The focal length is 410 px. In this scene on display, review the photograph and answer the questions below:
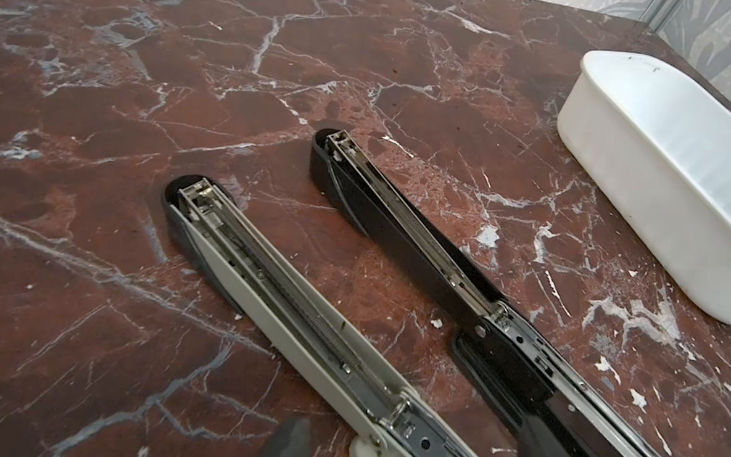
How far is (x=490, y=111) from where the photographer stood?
366 millimetres

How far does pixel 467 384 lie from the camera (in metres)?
0.212

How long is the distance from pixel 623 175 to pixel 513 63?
0.189 meters

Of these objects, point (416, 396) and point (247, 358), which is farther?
point (247, 358)

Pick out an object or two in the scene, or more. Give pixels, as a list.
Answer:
- tray (721, 194)

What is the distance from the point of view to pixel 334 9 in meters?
0.397

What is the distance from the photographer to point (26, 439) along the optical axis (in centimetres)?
16.5

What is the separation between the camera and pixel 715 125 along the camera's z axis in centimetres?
36.0

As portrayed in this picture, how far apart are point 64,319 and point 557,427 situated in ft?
0.725

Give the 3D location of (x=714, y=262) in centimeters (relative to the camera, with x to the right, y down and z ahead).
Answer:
(23.8, 2.2, 25.7)

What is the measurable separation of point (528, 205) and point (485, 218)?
4.6 cm

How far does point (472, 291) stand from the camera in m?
0.214

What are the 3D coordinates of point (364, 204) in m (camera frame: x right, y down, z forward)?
(0.001, -0.013, 0.236)

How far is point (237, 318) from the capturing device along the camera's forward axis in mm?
206

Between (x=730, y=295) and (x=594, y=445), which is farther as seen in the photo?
(x=730, y=295)

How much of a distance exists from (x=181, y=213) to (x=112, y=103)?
11.0cm

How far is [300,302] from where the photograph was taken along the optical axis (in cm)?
18.9

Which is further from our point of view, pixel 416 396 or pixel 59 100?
pixel 59 100
